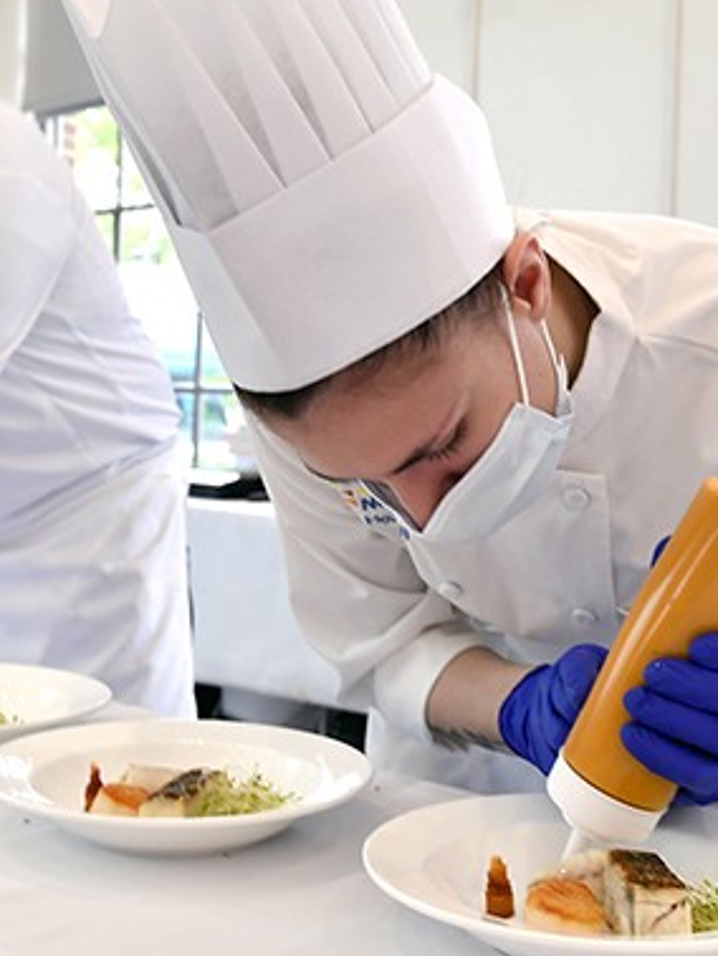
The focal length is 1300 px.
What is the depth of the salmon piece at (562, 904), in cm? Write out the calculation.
Endpoints: (523, 907), (608, 912)
Physical span: about 5.5 cm
Span in the image = sqrt((608 - 523)^2 + (912 - 907)^2) = 85 px
Distance from the camera = focal length * physical span / span in the image = 1300 * 5.5 / 85 = 84.1 cm
